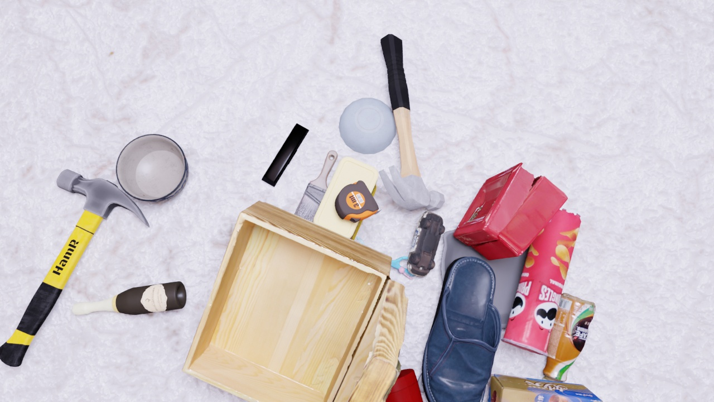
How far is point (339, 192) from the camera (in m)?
0.820
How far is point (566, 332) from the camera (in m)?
0.823
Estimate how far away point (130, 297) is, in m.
0.823
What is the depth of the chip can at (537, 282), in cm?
83.8
